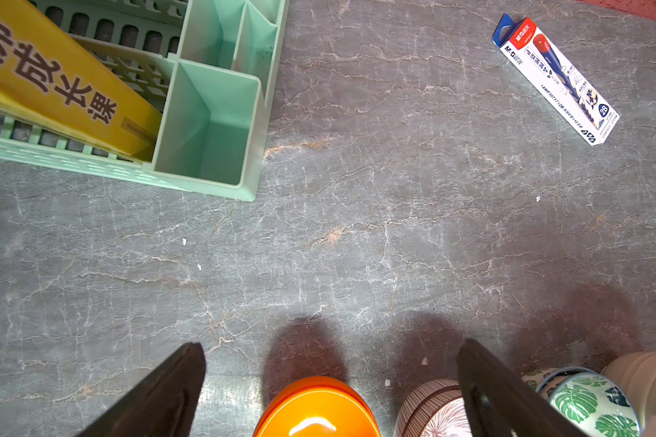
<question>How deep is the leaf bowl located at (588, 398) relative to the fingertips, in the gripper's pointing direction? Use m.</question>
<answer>About 0.097 m.</answer>
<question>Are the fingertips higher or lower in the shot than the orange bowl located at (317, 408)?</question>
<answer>Higher.</answer>
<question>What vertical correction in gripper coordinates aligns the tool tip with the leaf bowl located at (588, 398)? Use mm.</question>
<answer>Down: 207 mm.</answer>
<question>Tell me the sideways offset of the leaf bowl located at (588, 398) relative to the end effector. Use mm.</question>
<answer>Right: 272 mm.</answer>
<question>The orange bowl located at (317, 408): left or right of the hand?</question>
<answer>Left.</answer>
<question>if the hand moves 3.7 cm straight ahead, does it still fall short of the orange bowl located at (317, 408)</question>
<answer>Yes.</answer>
